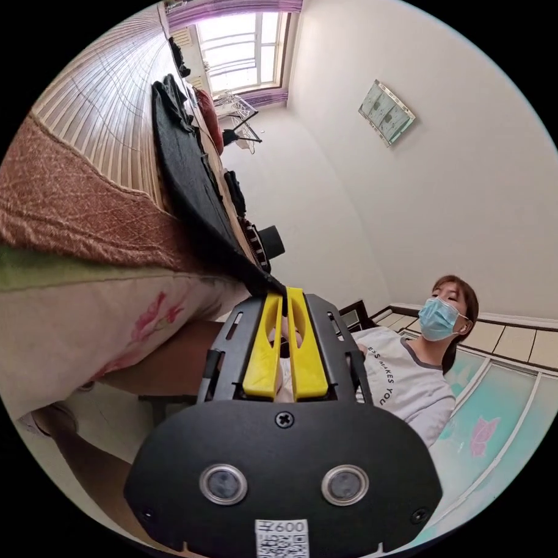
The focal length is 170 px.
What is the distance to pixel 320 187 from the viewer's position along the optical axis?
3.585m

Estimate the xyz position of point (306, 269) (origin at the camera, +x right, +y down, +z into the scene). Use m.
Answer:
(0.605, -0.211, 3.708)

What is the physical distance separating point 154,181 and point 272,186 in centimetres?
399.7

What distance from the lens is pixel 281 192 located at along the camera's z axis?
3624 mm

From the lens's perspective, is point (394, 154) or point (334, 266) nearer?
point (394, 154)

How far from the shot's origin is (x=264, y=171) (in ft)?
11.811

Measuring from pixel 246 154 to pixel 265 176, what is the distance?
82.9 centimetres

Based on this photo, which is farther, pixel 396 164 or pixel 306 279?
pixel 306 279

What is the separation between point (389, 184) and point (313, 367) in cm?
340.3

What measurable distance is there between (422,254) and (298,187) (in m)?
2.893

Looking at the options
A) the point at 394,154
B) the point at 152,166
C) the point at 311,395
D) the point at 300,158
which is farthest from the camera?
the point at 300,158

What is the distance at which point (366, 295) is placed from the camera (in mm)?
3729

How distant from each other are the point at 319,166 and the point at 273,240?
7.505 ft

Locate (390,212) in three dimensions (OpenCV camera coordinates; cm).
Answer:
(201.8, -124.6, 262.3)

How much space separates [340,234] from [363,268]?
940mm

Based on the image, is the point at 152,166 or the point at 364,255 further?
the point at 364,255

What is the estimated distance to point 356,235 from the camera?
11.893ft

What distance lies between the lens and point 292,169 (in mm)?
3576

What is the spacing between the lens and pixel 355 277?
3.696 meters

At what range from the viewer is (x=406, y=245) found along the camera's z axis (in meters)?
2.576

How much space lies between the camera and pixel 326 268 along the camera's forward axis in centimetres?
369.6

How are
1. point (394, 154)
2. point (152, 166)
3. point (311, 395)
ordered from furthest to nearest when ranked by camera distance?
point (394, 154) → point (152, 166) → point (311, 395)

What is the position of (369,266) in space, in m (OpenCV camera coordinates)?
(2.102, -0.311, 3.663)
